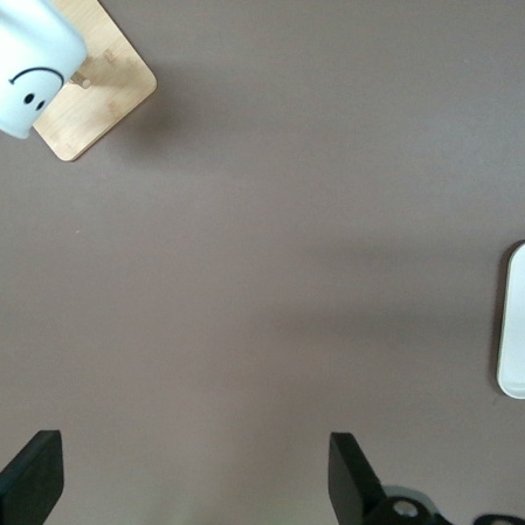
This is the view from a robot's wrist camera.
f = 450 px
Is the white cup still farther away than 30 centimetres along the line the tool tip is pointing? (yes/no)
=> no
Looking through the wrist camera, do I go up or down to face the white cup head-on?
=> up
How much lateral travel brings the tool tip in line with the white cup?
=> left by 13.0 centimetres
